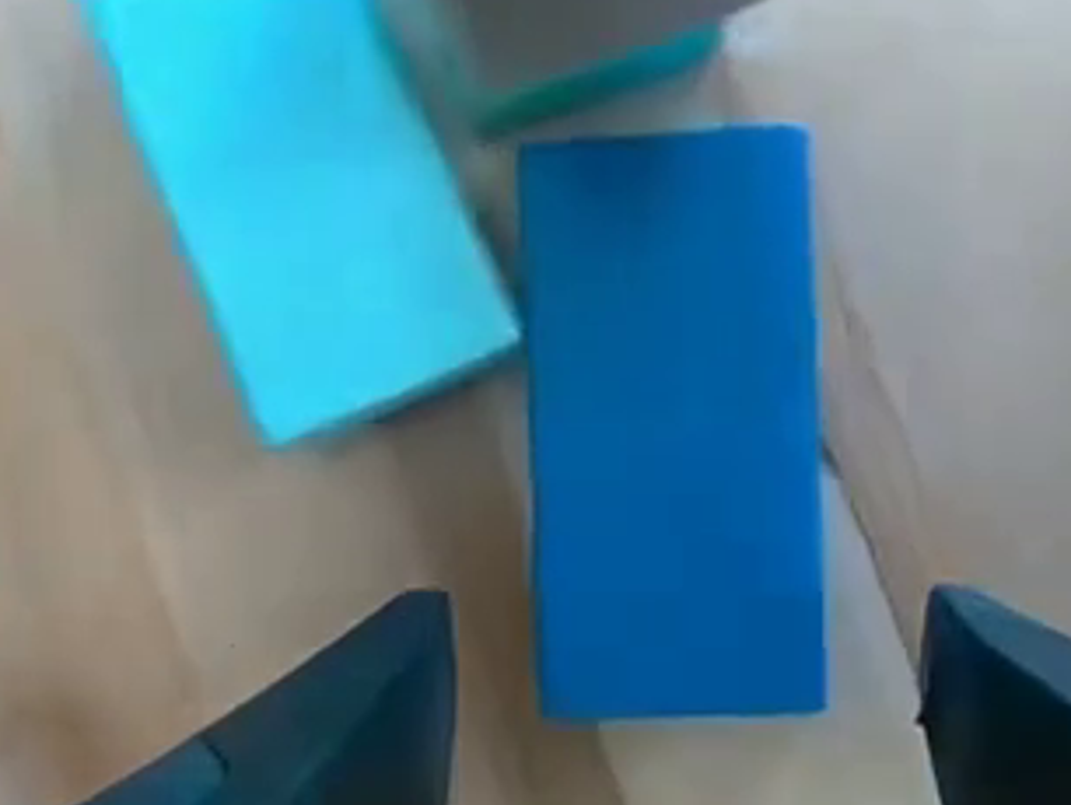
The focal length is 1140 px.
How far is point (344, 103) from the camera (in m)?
0.117
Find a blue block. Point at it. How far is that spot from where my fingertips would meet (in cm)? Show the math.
Where the fingertips would meet: pixel (703, 632), depth ≈ 10.9 cm
Blue block: pixel (666, 215), depth ≈ 11.4 cm
Ahead = object depth − fingertip depth = 11.4 − 10.9 = 0.5 cm
Right of the fingertips ≈ -0.3 cm
Down from the fingertips ≈ -4.1 cm
Distance = √(ahead² + right² + down²) = √(0.5² + (-0.3)² + (-4.1)²) = 4.1 cm
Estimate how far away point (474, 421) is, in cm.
13.4
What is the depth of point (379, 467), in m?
0.134
